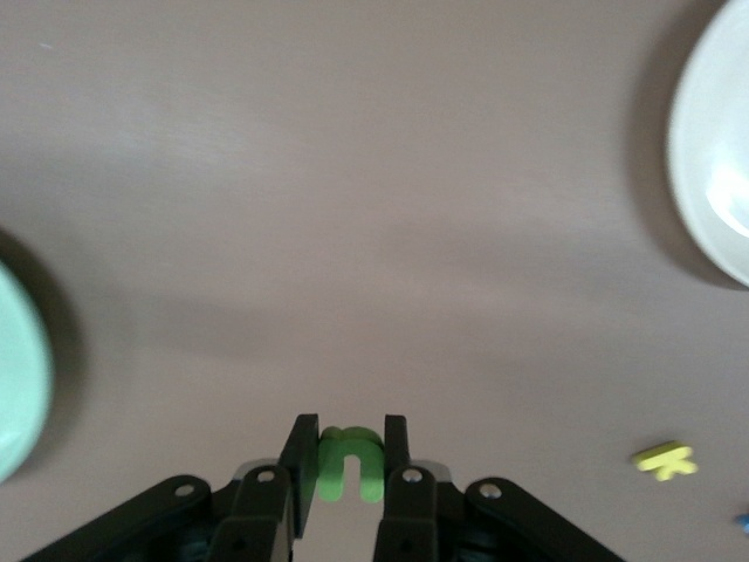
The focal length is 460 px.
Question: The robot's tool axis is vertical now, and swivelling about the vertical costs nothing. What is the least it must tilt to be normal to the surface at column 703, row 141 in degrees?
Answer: 11 deg

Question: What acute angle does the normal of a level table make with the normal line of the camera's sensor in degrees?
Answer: 10 deg

